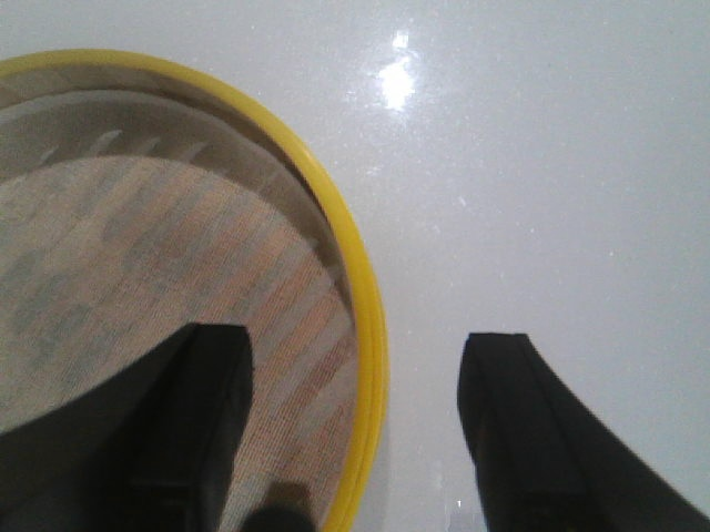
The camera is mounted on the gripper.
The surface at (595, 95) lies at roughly 24.6 cm from the camera.
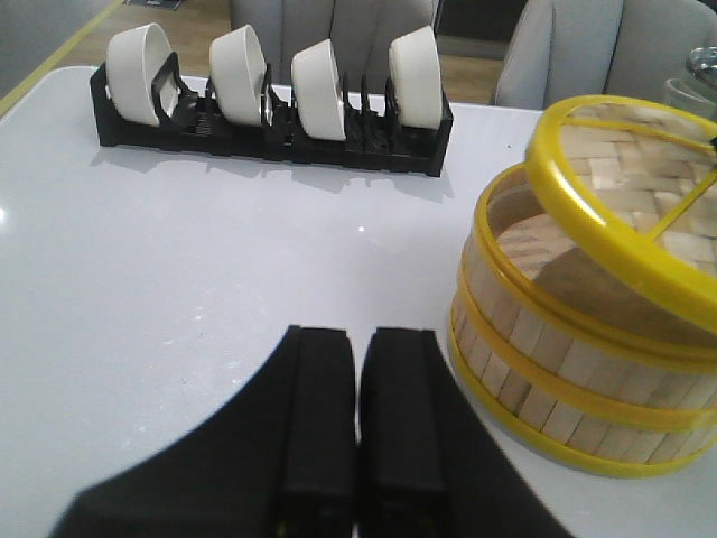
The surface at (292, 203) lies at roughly 60.0 cm from the camera.
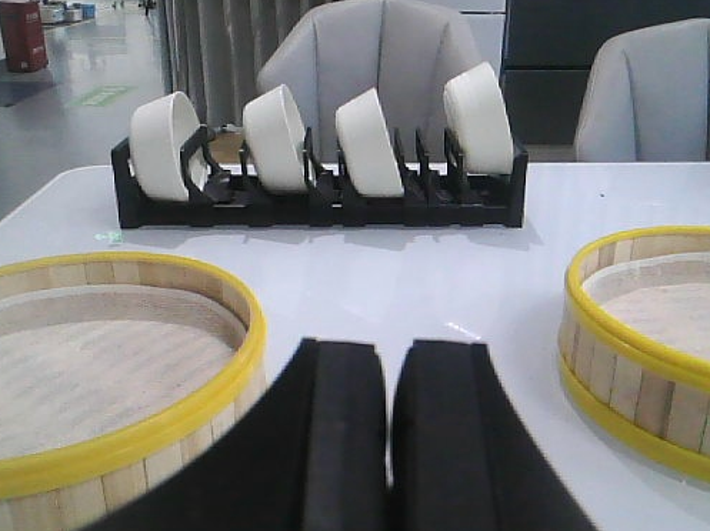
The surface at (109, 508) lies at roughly 31.1 cm from the camera.
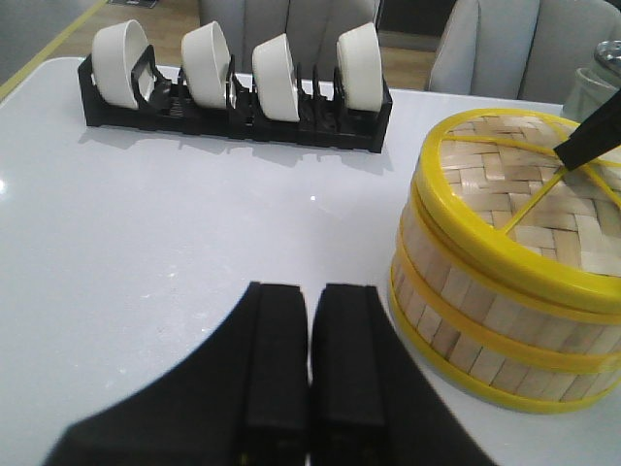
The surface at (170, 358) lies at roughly 38.4 cm from the camera.
